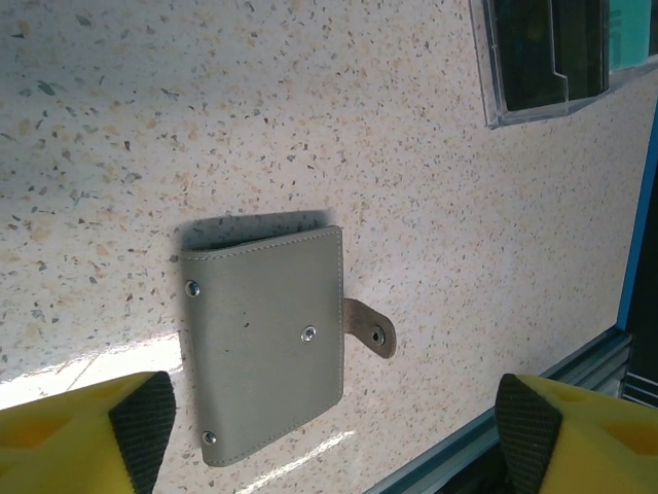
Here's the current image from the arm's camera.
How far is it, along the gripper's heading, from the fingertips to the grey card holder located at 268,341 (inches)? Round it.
3 in
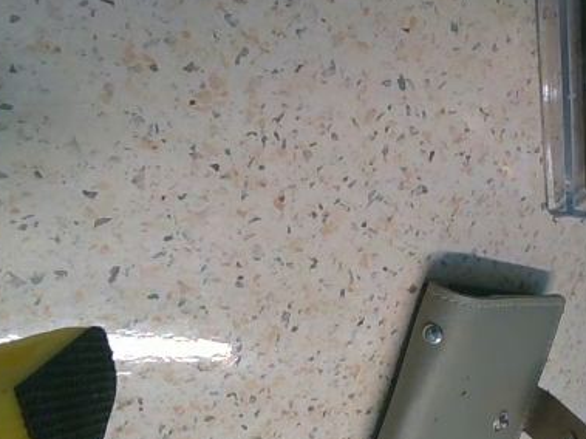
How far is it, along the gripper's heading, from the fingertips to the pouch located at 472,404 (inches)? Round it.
3 in
